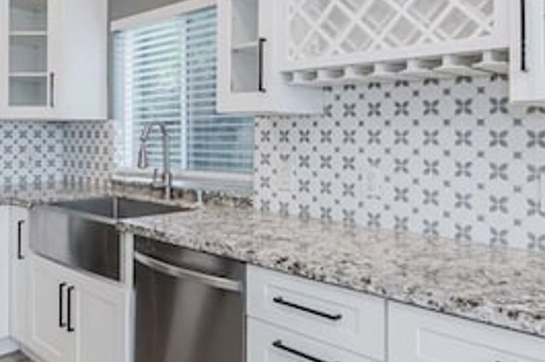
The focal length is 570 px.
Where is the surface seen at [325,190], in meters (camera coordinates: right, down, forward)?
(0.21, 0.03, 2.48)

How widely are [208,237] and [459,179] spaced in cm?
89

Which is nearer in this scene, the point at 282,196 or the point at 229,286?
the point at 229,286

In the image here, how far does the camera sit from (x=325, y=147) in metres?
2.46

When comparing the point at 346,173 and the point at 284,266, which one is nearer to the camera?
the point at 284,266

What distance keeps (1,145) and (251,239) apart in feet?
8.10

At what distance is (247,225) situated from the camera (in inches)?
91.6

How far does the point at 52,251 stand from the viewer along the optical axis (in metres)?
2.82

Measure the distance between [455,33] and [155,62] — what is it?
2089mm

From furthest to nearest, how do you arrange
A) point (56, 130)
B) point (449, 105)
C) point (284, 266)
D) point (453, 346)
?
point (56, 130), point (449, 105), point (284, 266), point (453, 346)

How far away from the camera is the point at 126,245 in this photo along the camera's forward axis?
2343 millimetres

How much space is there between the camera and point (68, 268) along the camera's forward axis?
2710mm

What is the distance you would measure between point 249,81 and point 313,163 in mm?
455

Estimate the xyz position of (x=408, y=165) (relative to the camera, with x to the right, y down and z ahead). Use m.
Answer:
(0.49, -0.07, 2.22)

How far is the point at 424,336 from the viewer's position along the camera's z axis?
60.2 inches

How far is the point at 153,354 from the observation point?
7.43 feet

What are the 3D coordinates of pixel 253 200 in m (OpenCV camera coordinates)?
(-0.11, 0.09, 2.76)

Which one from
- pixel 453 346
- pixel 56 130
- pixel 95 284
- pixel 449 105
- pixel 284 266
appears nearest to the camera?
pixel 453 346

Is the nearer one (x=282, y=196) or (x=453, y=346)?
(x=453, y=346)

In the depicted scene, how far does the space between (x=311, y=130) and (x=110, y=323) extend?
1.22 m

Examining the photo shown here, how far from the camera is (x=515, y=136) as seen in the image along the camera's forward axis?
1972 mm

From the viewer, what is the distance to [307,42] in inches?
84.6

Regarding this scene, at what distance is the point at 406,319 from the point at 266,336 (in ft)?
1.66
